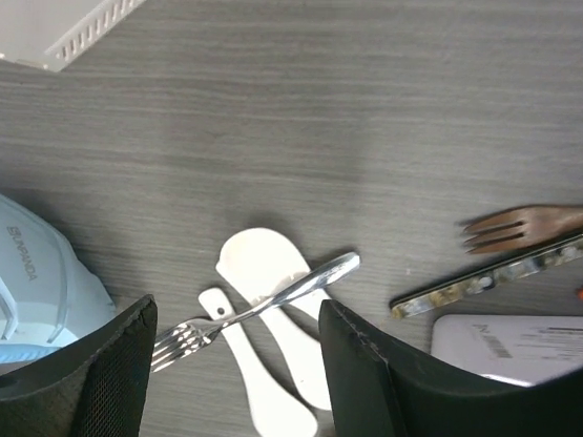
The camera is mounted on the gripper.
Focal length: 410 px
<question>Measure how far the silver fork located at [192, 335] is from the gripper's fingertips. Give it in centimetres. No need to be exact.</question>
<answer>Around 15 cm</answer>
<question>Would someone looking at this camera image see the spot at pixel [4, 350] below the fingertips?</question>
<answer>Yes</answer>
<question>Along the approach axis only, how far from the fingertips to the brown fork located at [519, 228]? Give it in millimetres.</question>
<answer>Around 81 mm</answer>
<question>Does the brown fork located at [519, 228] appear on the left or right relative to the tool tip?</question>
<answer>Right</answer>
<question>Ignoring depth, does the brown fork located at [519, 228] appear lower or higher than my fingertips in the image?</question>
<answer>Higher</answer>
